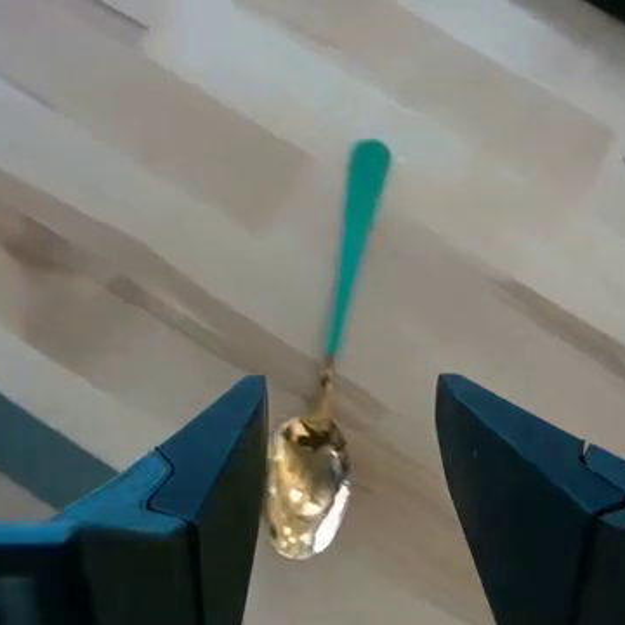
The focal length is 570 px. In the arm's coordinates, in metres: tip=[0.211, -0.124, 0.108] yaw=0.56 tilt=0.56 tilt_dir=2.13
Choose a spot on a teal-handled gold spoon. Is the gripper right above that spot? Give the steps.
Teal-handled gold spoon: pixel (332, 349)
Where the gripper would land: (338, 414)
Gap right in the image ≈ -0.002 m
Gap up in the image ≈ 0.026 m
Image right, in the arm's axes = (cos(yaw), sin(yaw)) = (cos(0.56), sin(0.56)) = (0.847, 0.531)
Image up, in the arm's axes = (-sin(yaw), cos(yaw)) = (-0.531, 0.847)
Move = gap right * image right + gap up * image up = -0.002 * (0.847, 0.531) + 0.026 * (-0.531, 0.847) = (-0.015, 0.021) m
Target = tip + move = (0.211, -0.124) + (-0.015, 0.021) = (0.196, -0.103) m
Length of the move = sqrt((-0.015)^2 + 0.021^2) = 0.026 m
Lined up (within 0.02 m)? 0.026 >= 0.02, so no
